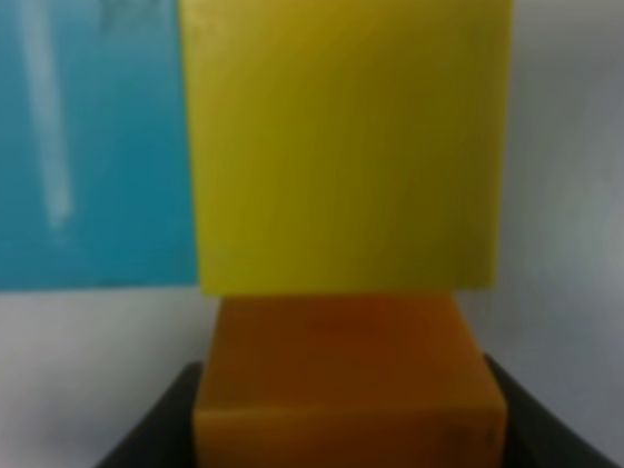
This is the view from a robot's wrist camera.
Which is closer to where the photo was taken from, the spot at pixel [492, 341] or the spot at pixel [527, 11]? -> spot at pixel [527, 11]
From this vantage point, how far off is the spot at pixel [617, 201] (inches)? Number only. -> 5.5
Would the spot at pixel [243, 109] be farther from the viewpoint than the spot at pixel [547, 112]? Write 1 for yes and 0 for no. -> 0
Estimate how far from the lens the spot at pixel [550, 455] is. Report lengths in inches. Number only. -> 4.0
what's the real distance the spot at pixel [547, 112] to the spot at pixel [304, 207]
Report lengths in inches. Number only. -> 2.5
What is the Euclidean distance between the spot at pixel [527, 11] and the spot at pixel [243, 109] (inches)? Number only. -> 2.6
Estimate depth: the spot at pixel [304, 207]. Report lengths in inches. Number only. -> 3.8
